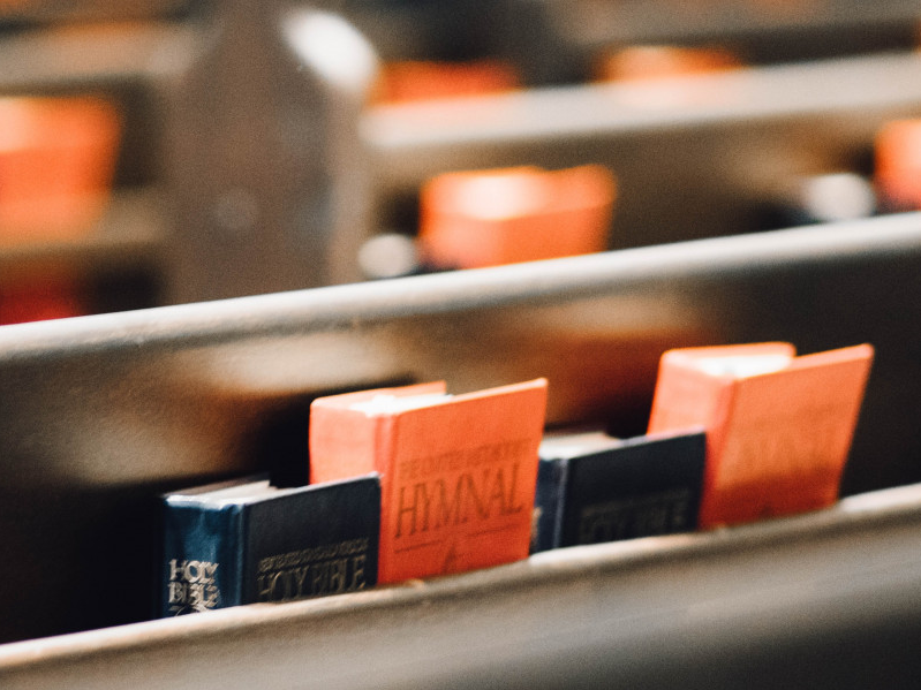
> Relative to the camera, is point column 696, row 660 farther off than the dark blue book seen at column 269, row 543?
Nope.
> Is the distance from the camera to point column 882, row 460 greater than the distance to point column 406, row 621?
Yep.
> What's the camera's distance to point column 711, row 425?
About 1.99 meters.
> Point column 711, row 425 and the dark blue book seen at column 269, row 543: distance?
About 0.33 meters.
